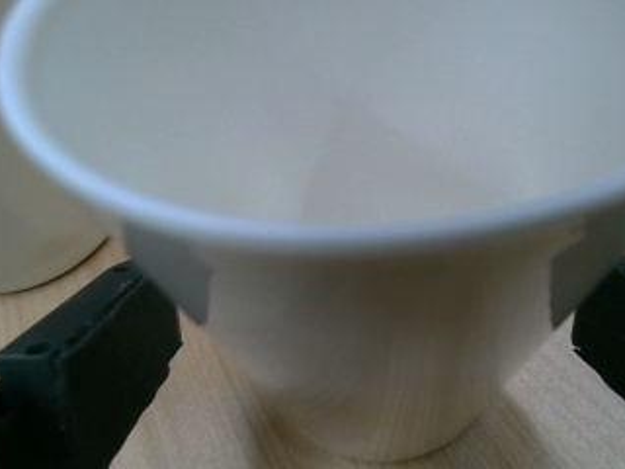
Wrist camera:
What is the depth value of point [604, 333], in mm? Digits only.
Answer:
77
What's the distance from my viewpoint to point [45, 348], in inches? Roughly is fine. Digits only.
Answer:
2
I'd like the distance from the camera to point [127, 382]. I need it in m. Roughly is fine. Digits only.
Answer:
0.07
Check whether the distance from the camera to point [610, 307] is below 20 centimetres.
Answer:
Yep
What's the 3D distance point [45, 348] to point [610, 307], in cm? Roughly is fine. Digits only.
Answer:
9
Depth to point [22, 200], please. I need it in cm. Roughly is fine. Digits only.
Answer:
13
